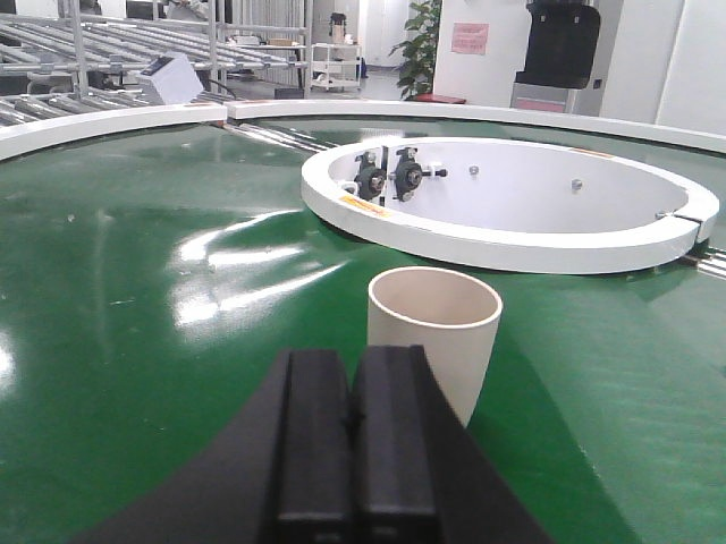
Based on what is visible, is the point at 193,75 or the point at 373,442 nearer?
the point at 373,442

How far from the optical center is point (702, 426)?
38.4 cm

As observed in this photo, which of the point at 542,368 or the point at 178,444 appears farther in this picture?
the point at 542,368

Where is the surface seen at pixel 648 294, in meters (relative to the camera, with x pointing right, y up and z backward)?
(0.302, -0.050, -0.578)

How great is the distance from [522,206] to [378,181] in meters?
0.330

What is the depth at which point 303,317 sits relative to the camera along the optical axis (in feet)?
1.627

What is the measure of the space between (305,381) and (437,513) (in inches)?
1.54

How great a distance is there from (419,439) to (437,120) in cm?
159.3

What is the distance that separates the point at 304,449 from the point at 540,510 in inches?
10.69

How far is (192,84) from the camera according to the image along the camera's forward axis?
1.788 m

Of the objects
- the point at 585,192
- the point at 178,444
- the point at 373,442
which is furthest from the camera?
the point at 585,192

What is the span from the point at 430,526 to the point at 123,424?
1.074 feet

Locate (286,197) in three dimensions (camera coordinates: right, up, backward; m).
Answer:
(-0.097, 0.070, -0.828)

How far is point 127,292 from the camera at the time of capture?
0.520 meters

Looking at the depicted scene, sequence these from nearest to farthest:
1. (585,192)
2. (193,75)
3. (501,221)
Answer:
(585,192) → (501,221) → (193,75)

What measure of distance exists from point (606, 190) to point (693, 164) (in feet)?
1.109

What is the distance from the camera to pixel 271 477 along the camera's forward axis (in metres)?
0.079

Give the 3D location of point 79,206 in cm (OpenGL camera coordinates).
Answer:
(-35.3, 4.9, -73.2)

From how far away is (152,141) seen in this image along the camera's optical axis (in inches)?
44.38

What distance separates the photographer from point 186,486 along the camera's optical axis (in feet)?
0.251

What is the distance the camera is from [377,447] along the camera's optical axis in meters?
0.087

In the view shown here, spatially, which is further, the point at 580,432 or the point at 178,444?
the point at 580,432

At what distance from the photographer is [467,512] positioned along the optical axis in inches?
2.91
